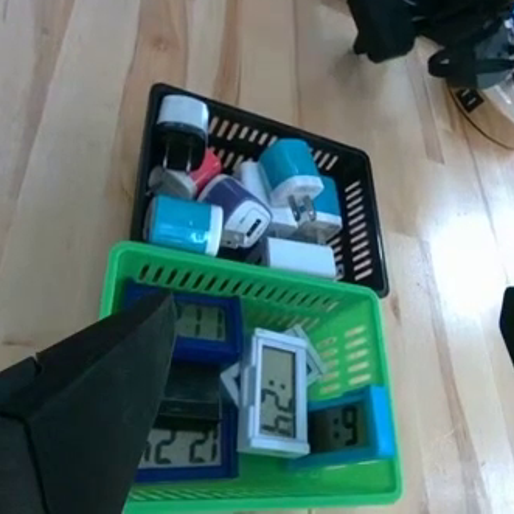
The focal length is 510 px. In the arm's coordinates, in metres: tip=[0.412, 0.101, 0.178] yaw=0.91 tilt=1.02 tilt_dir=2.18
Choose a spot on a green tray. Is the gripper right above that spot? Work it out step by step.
Green tray: pixel (288, 298)
Going straight down, the gripper lands at: (165, 455)
Error right in the picture ≈ 0.051 m
Error up in the picture ≈ 0.081 m
Picture right, in the arm's axes = (cos(yaw), sin(yaw)) = (cos(0.91), sin(0.91)) = (0.614, 0.790)
Picture up, in the arm's axes = (-sin(yaw), cos(yaw)) = (-0.790, 0.614)
Move = error right × picture right + error up × picture up = 0.051 × (0.614, 0.790) + 0.081 × (-0.790, 0.614) = (-0.033, 0.090) m
Goal = tip + move = (0.412, 0.101) + (-0.033, 0.090) = (0.379, 0.191) m
Length of the move = √((-0.033)² + 0.090²) = 0.096 m
Lined up (within 0.02 m)? 0.096 ≥ 0.02, so no
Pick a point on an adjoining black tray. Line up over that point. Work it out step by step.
Adjoining black tray: pixel (243, 132)
Going straight down, the gripper lands at: (165, 455)
Error right in the picture ≈ 0.015 m
Error up in the picture ≈ 0.191 m
Picture right, in the arm's axes = (cos(yaw), sin(yaw)) = (cos(0.91), sin(0.91)) = (0.614, 0.790)
Picture up, in the arm's axes = (-sin(yaw), cos(yaw)) = (-0.790, 0.614)
Move = error right × picture right + error up × picture up = 0.015 × (0.614, 0.790) + 0.191 × (-0.790, 0.614) = (-0.142, 0.129) m
Goal = tip + move = (0.412, 0.101) + (-0.142, 0.129) = (0.270, 0.230) m
Length of the move = √((-0.142)² + 0.129²) = 0.192 m
Lined up before the move (within 0.02 m)? 0.192 ≥ 0.02, so no
